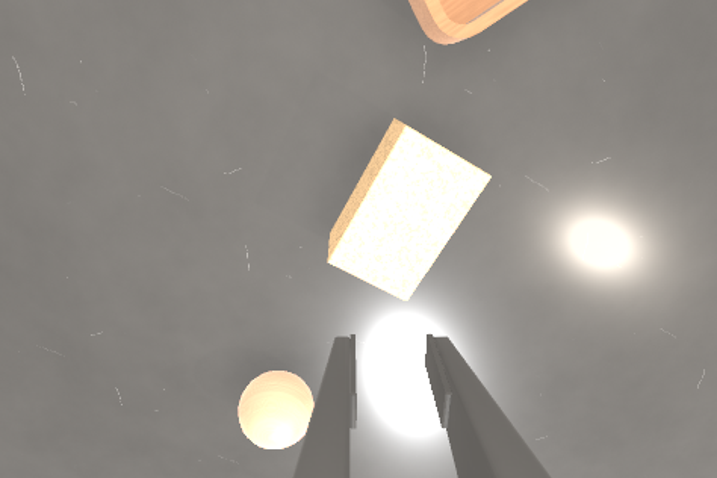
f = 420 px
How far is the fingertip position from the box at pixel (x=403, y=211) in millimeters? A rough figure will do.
176mm
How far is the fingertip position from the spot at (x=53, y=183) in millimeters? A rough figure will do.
335mm
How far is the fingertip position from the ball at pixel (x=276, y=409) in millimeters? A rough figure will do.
264mm
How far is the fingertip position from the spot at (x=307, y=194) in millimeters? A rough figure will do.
241mm
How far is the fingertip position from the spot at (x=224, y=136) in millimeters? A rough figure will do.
259mm
